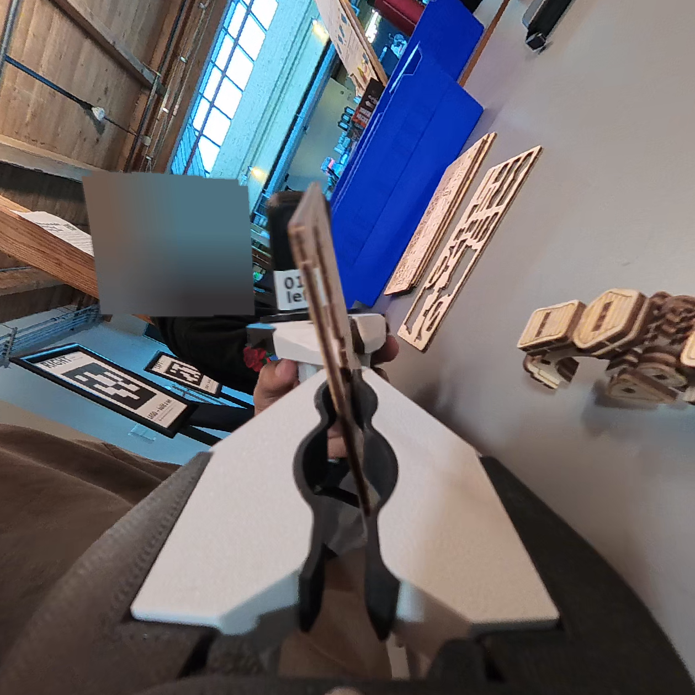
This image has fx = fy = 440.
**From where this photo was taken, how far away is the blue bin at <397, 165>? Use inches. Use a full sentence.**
The z-distance from the camera to the blue bin at <397, 165> is 22.4 in.

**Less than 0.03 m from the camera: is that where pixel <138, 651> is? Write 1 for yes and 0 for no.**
0

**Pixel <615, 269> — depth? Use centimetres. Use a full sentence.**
The z-distance from the camera to pixel <615, 269> is 19.4 cm.

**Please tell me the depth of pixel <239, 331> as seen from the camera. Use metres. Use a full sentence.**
Along the camera's viewing axis, pixel <239, 331> is 0.914 m out.

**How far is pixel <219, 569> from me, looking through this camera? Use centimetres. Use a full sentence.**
From the lens, pixel <219, 569> is about 6.6 cm away.

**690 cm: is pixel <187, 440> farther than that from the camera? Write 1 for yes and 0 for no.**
0

